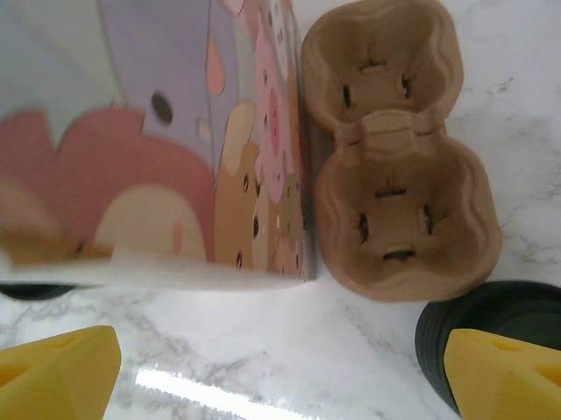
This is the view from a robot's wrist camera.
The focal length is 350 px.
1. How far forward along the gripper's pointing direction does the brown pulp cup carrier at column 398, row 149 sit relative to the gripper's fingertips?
roughly 15.3 cm
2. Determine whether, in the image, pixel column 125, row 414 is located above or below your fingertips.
below
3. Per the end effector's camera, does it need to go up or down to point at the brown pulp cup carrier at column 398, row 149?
up
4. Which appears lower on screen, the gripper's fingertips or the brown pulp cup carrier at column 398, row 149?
the gripper's fingertips
